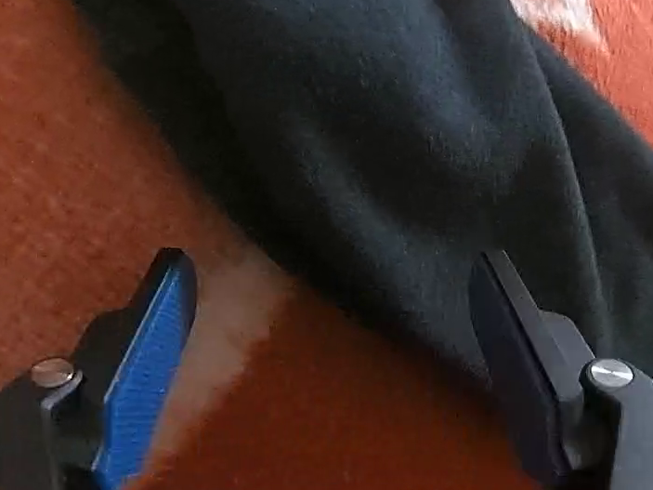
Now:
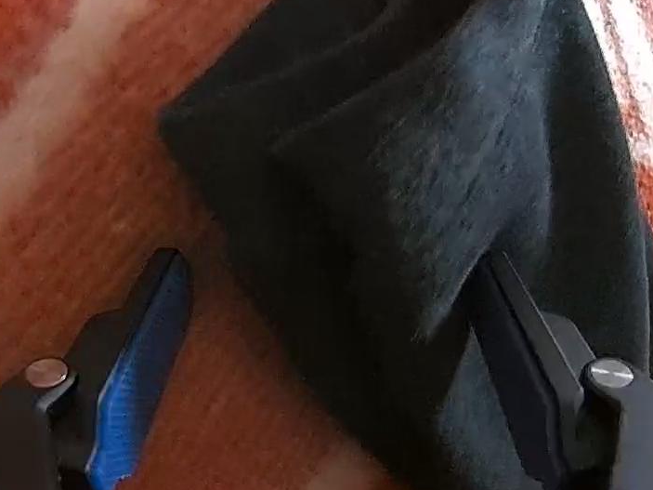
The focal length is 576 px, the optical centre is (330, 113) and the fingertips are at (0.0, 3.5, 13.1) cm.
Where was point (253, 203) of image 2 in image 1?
[115, 0]
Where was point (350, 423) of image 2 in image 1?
[248, 228]
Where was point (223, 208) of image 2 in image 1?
[94, 11]
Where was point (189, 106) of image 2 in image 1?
out of view
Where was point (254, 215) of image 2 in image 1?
[117, 9]
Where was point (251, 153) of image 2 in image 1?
out of view
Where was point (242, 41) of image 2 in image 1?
out of view
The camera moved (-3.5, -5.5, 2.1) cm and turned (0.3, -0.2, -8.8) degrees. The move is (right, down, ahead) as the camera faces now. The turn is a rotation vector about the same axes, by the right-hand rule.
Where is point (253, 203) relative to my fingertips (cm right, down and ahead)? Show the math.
In image 1: (115, 0)
Lens distortion: noticeable, but triangulation still works here
With the camera's turn undone = (115, 0) rotated by (-0.3, 0.2, 8.8) degrees = (137, -28)
Shift in y = -28 - 203 = -231 px
Pixels from centre = -28 - 113 = -141 px
Depth = (focal length × move down - pixels from centre × move ahead) / shift = (576 × (-5.5) - (-141) × 2.1) / (-231) = (-3168 - (-296.1)) / (-231) = -2871.9 / (-231) = 12.4 cm
Right of the camera = (x - centre x) × depth / focal length = (253 - 330) × 12.4 / 576 = -1.7 cm
Down from the camera = (y - centre y) × depth / focal length = (203 - 113) × 12.4 / 576 = 1.9 cm
Offset = (right, down, depth) - fingertips = (-1.7, 1.9, 12.4) - (0.0, 3.5, 13.1) = (-1.7, -1.6, -0.7) cm
Between the fingers? maybe
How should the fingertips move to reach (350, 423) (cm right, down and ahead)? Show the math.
In image 1: (248, 228)
Lens distortion: too large to triangulate
Estimated depth ≈ 12.9 cm
Right of the camera ≈ 0.5 cm
Down from the camera ≈ 7.7 cm
Offset = (right, down, depth) - fingertips = (0.5, 7.7, 12.9) - (0.0, 3.5, 13.1) = (0.5, 4.2, -0.2) cm
Between the fingers? no
